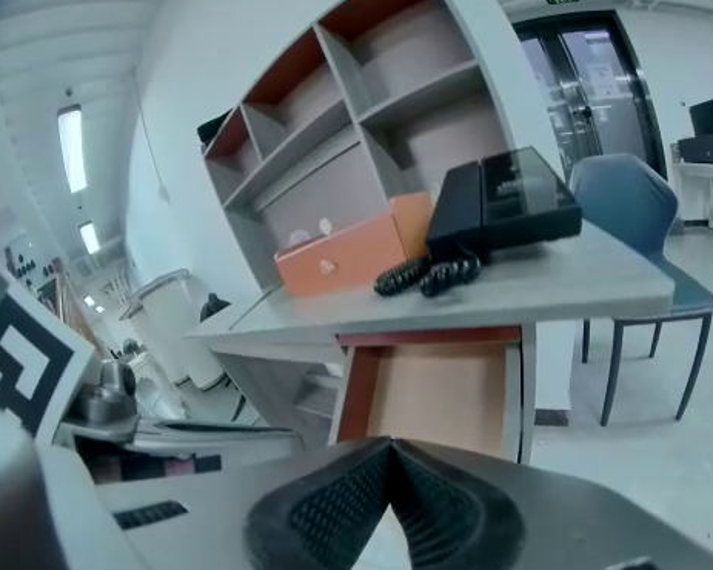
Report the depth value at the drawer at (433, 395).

about 9.6in

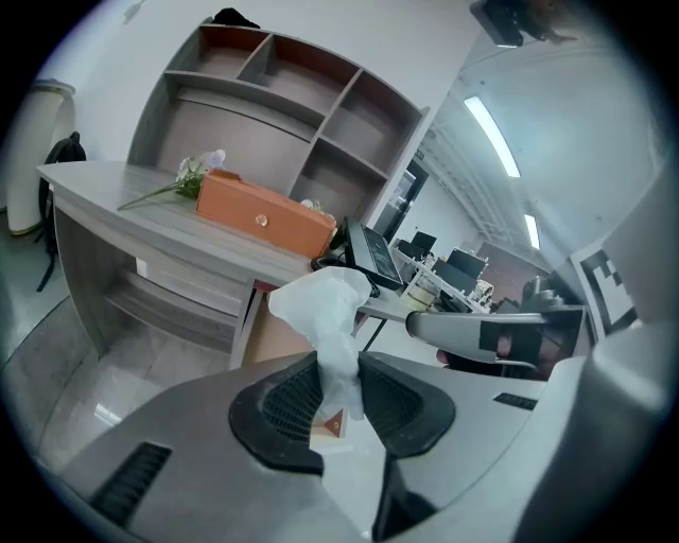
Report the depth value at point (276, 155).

about 18.2in

